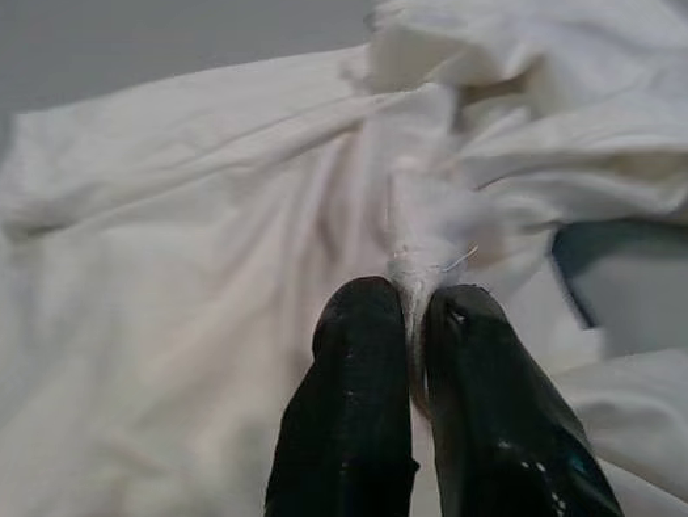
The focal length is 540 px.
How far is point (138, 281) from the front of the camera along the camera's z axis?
0.740ft

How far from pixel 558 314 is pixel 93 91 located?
1.041ft

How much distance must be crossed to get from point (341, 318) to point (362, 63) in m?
0.253

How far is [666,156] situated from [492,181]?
63 millimetres

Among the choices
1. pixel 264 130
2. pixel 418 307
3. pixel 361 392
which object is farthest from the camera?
pixel 264 130

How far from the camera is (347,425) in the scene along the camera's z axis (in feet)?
0.199

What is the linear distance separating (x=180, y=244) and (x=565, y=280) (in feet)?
0.522

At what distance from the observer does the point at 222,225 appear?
238mm

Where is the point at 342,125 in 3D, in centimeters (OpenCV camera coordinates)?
(-0.1, -6.3, 25.4)

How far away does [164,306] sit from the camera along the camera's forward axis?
0.213 metres

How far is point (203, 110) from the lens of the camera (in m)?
0.303

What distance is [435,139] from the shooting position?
22.9cm

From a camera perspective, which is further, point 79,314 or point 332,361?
point 79,314

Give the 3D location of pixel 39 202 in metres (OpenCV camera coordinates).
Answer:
(-0.155, -0.029, 0.279)

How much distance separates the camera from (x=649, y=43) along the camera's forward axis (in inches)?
10.21

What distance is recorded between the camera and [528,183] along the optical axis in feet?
0.647

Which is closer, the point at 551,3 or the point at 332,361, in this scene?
the point at 332,361

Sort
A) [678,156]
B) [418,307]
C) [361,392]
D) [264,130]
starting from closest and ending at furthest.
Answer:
1. [361,392]
2. [418,307]
3. [678,156]
4. [264,130]

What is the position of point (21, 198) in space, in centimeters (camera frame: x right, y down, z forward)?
(-16.6, -3.1, 28.0)

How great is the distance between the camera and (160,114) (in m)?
0.309

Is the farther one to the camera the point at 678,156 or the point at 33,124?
the point at 33,124

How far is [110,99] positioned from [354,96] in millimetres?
154

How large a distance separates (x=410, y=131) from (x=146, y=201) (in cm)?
12.8
